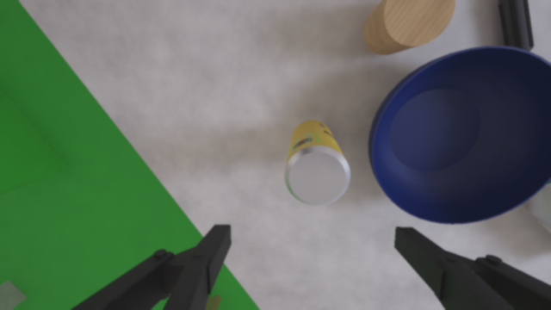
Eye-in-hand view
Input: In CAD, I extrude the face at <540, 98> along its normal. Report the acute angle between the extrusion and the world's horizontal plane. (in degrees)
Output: 17
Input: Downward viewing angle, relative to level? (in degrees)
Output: 71
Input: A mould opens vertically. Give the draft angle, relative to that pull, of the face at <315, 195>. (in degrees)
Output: 90
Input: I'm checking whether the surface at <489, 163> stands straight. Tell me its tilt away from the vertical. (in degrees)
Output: 47
